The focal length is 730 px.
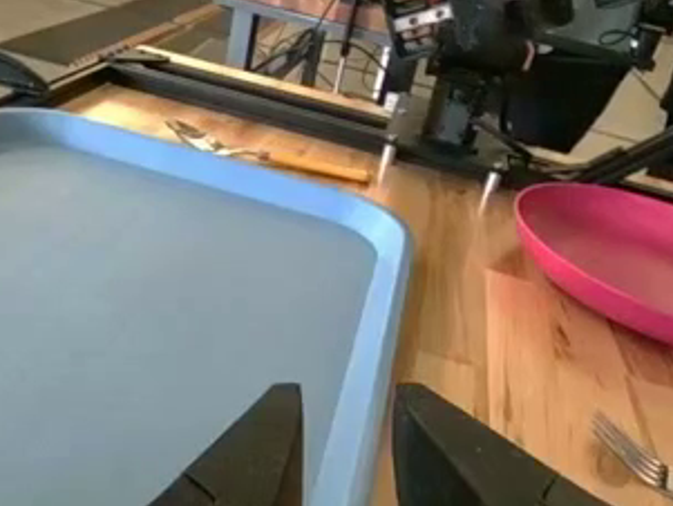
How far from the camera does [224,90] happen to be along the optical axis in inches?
31.07

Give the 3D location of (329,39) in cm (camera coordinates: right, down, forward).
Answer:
(-2.0, -53.3, 184.8)

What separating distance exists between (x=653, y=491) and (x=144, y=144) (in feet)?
1.434

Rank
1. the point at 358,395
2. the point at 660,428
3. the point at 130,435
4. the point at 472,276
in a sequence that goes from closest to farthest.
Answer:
the point at 130,435 → the point at 358,395 → the point at 660,428 → the point at 472,276

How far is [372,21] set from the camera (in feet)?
5.856

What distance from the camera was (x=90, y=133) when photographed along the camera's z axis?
0.587m

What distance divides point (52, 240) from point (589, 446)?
0.344 metres

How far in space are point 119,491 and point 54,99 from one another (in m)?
0.478

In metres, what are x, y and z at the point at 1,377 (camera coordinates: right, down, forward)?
(-0.162, 0.060, 0.336)

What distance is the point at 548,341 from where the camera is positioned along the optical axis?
49.4cm

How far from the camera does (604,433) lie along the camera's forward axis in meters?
0.409

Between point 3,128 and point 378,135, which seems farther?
point 378,135

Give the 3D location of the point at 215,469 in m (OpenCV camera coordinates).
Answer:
(-0.013, 0.023, 0.074)

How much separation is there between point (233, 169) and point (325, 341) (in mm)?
211

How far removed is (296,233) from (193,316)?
147 millimetres

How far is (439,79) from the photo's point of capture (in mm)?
745

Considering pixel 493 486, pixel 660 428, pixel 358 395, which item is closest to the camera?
pixel 493 486

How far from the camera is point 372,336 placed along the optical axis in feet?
1.360

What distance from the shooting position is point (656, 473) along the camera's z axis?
15.20 inches

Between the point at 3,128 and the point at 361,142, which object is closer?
the point at 3,128

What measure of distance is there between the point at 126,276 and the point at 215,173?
16.7cm

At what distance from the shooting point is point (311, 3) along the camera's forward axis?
5.829 ft

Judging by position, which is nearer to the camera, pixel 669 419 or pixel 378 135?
pixel 669 419
